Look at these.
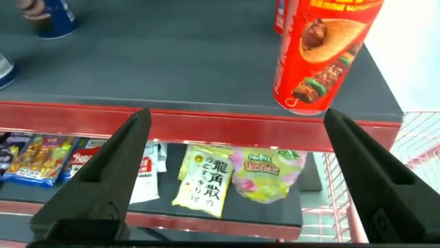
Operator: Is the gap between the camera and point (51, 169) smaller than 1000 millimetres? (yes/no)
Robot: Yes.
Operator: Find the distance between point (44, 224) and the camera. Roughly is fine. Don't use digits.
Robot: Sixty-one millimetres.
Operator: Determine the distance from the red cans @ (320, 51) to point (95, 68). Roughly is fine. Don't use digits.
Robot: Two hundred seventy-four millimetres.
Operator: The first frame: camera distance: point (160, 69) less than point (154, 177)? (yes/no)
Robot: Yes.
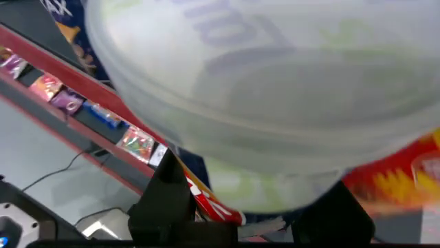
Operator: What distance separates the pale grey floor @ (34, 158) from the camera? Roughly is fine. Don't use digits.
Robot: One thousand two hundred sixteen millimetres.
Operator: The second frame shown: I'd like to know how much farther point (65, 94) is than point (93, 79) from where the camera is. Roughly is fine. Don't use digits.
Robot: Four hundred sixty millimetres.
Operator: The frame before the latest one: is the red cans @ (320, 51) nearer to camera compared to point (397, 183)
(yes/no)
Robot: No.
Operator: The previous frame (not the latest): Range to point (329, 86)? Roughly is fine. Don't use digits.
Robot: Two hundred two millimetres.
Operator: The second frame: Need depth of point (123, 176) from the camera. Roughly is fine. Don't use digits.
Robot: One thousand one hundred six millimetres.
